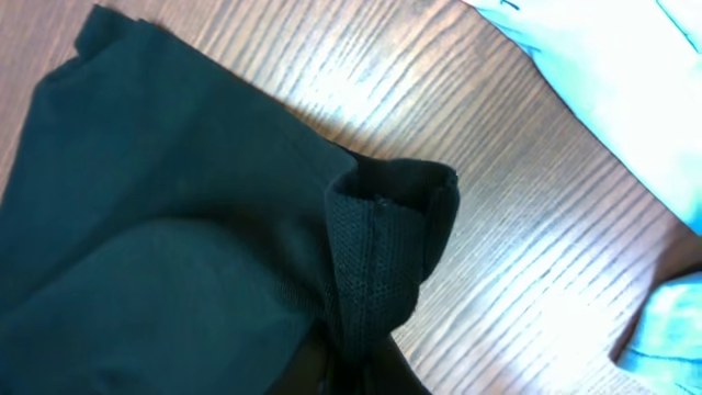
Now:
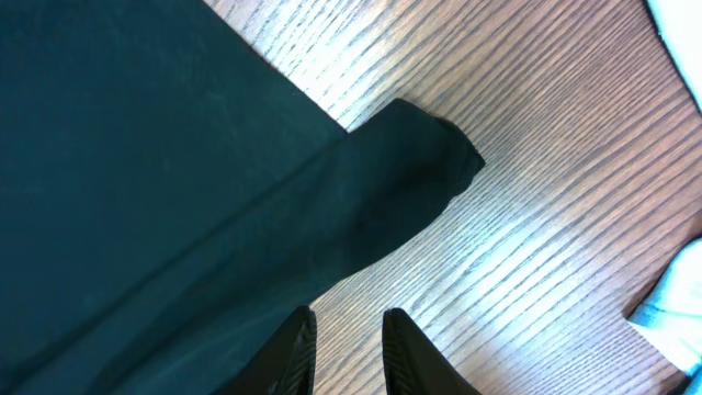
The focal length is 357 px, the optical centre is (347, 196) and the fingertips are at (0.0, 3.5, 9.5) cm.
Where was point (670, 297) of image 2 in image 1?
[650, 341]
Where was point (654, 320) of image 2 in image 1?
[637, 365]
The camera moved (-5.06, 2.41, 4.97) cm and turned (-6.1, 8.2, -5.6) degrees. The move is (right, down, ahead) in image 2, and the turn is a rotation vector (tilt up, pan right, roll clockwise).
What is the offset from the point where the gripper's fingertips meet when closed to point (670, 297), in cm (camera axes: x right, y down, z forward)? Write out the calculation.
Match in image 1: (650, 341)
Lens distortion: small
With the camera's turn undone = (650, 341) rotated by (6.1, -8.2, 5.6) degrees = (551, 309)
Disparity in x = 551 - 670 = -119 px
Pixels from centre = 551 - 347 = 204 px
Depth = (focal length × move right - pixels from centre × move ahead) / disparity = (357 × (-5.06) - 204 × 4.97) / (-119) = (-1806.42 - 1013.88) / (-119) = -2820.3 / (-119) = 23.7 cm
Right of the camera ≈ 21.7 cm
Down from the camera ≈ 6.8 cm
Offset = (right, down, depth) - fingertips = (21.7, 6.8, 23.7) - (0.0, 3.5, 9.5) = (21.7, 3.3, 14.2) cm
Between the fingers? no
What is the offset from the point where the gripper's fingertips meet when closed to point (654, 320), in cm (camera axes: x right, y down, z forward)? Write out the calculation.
Match in image 1: (637, 365)
Lens distortion: small
With the camera's turn undone = (637, 365) rotated by (6.1, -8.2, 5.6) degrees = (537, 329)
Disparity in x = 537 - 654 = -117 px
Pixels from centre = 537 - 347 = 190 px
Depth = (focal length × move right - pixels from centre × move ahead) / disparity = (357 × (-5.06) - 190 × 4.97) / (-117) = (-1806.42 - 944.3) / (-117) = -2750.72 / (-117) = 23.5 cm
Right of the camera ≈ 20.4 cm
Down from the camera ≈ 8.3 cm
Offset = (right, down, depth) - fingertips = (20.4, 8.3, 23.5) - (0.0, 3.5, 9.5) = (20.4, 4.8, 14.0) cm
Between the fingers? no
